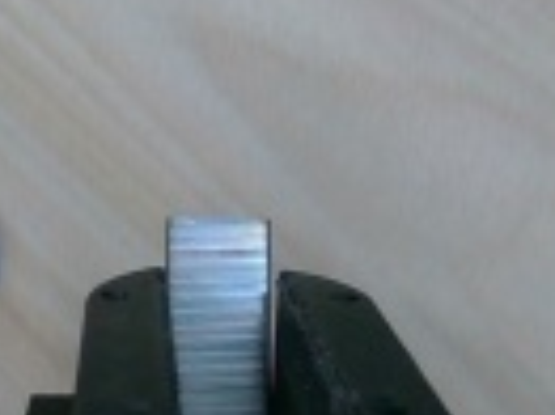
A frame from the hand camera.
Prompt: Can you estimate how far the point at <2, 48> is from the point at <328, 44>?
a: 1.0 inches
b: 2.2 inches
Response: b: 2.2 inches

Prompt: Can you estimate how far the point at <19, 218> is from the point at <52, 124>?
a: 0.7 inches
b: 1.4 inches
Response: a: 0.7 inches

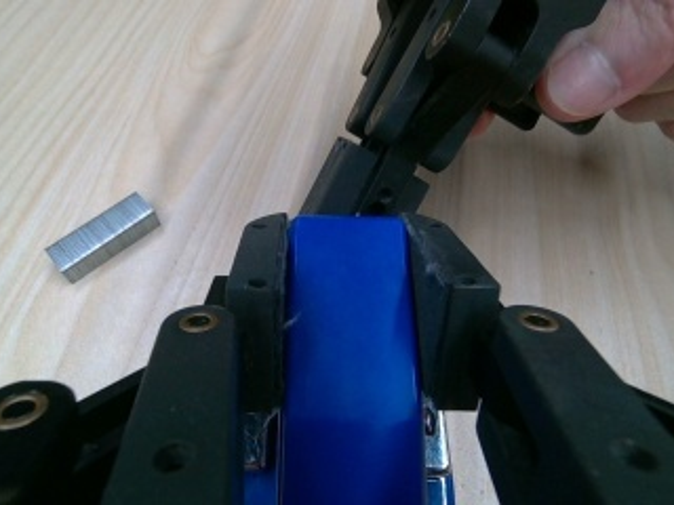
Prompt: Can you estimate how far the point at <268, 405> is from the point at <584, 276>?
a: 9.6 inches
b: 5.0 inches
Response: b: 5.0 inches

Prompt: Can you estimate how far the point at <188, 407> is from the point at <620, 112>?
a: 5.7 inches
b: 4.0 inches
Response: a: 5.7 inches

